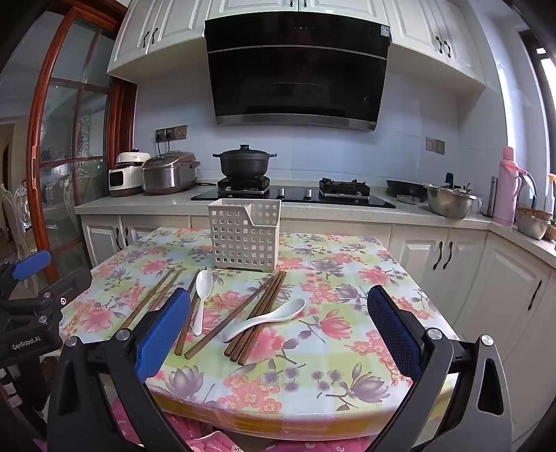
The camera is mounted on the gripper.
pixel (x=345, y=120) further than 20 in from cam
yes
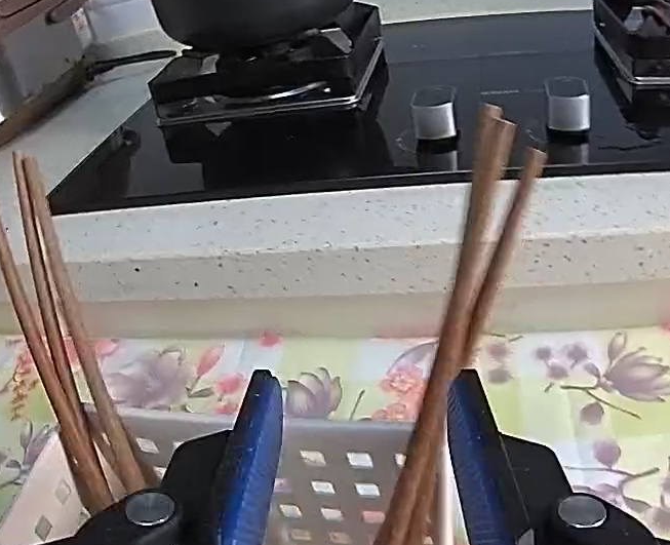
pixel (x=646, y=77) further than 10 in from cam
yes
